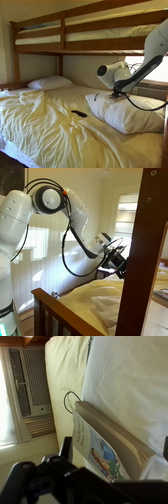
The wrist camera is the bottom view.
**Question:** What's the distance from my viewpoint to the book at 98,447, in centimeters? Just the number.
**Answer:** 34.7

**Question:** Range to point 90,427, in centimeters? Just the number.
**Answer:** 32.6

**Question:** I need to know: is point 13,382 nearer the camera than point 128,416 is?
**Answer:** No

**Question:** how about point 117,432, is it farther than 50 centimeters from the camera
**Answer:** No

**Question:** Quick one: point 18,359 nearer the lens than point 100,459?
**Answer:** No

**Question:** In three-dimensional space, how far apart are point 13,382 and the book at 98,447, in centimeters? Just the number.
**Answer:** 96.8

